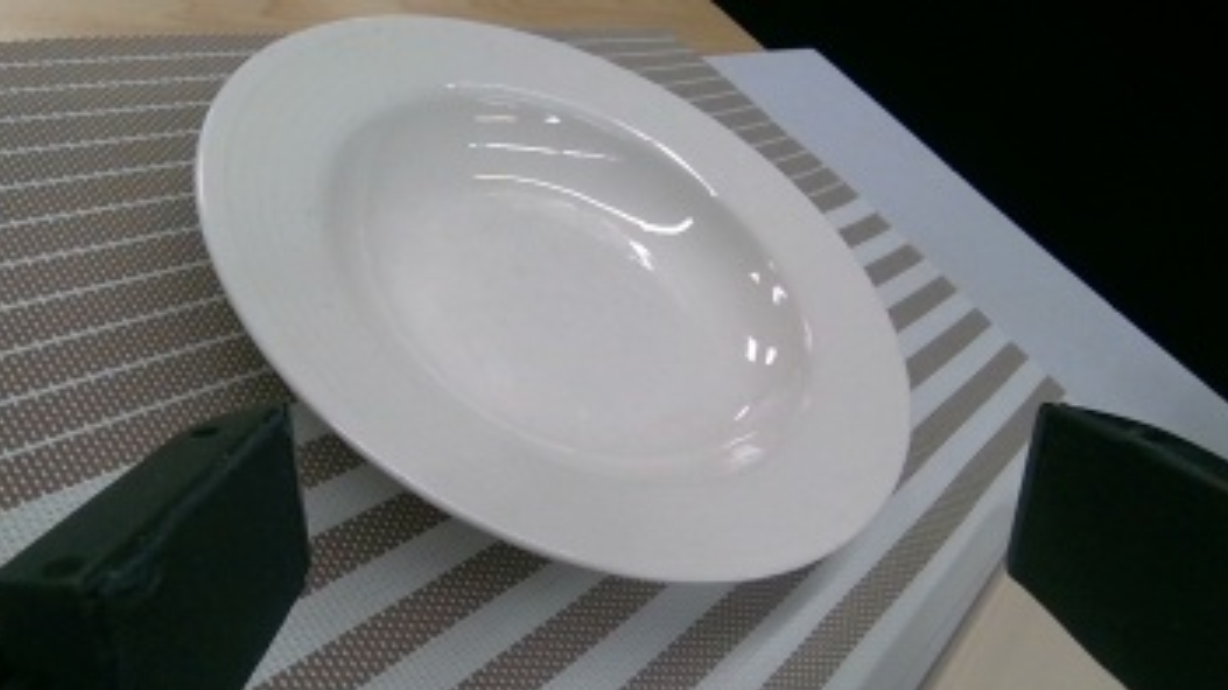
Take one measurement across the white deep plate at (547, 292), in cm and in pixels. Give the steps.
Physical size ≈ 20.1 cm
Opposite edges: (217, 97), (883, 497)
Size in pixels = √((883 − 217)² + (497 − 97)²) = 777 px
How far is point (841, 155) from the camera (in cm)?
41.8
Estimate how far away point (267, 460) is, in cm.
8.1
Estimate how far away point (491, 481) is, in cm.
16.0
